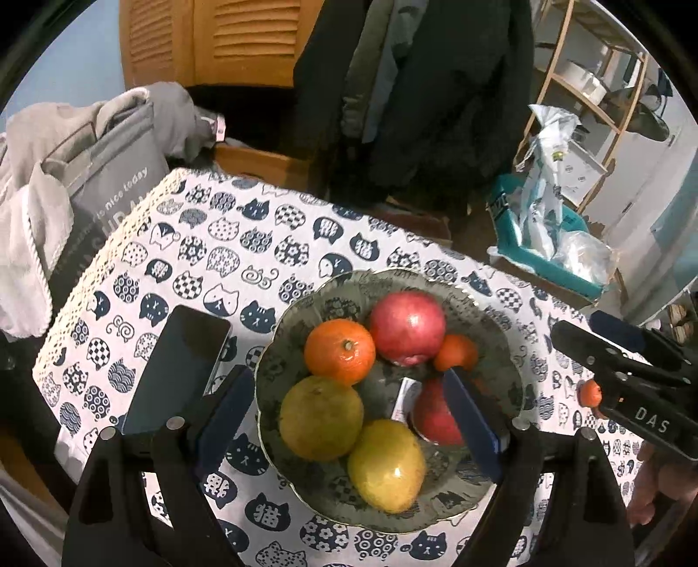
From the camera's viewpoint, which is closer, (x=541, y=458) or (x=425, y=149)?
(x=541, y=458)

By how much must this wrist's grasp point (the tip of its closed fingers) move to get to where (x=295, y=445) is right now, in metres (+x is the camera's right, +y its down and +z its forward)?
(-0.036, 0.071, 0.033)

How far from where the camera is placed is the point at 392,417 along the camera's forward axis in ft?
0.774

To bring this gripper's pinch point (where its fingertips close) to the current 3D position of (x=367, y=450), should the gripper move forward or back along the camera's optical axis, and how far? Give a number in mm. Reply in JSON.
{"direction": "forward", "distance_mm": 44}

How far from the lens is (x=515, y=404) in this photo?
20.4cm

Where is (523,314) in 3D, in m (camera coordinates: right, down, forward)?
(0.227, 0.026, 0.291)

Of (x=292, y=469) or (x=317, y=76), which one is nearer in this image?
(x=292, y=469)

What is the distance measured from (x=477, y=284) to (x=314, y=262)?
200 mm

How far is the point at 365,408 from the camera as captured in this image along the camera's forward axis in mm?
240

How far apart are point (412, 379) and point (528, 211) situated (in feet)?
1.486

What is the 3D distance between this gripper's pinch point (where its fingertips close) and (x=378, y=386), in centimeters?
13.9

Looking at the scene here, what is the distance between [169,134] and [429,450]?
74.4 centimetres

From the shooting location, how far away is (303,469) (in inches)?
7.13

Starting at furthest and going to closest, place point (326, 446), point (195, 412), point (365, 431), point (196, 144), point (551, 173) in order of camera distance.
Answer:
point (196, 144) → point (551, 173) → point (365, 431) → point (326, 446) → point (195, 412)

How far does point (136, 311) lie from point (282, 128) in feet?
2.161

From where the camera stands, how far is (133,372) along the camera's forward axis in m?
0.207

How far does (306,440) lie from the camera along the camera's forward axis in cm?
16.2

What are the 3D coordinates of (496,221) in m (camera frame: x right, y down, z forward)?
(0.311, -0.152, 0.483)

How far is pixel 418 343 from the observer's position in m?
0.220

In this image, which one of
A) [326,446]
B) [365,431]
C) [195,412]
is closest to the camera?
[195,412]

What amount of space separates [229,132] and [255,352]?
777 mm

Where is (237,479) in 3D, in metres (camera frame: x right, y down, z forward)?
(-0.094, 0.159, 0.176)

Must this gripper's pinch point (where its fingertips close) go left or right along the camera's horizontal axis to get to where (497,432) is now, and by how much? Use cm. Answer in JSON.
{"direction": "right", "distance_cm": 4.7}

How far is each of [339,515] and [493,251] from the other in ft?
1.597

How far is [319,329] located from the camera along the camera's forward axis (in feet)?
0.749

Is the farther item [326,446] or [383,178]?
[383,178]

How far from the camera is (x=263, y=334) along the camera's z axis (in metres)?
0.266
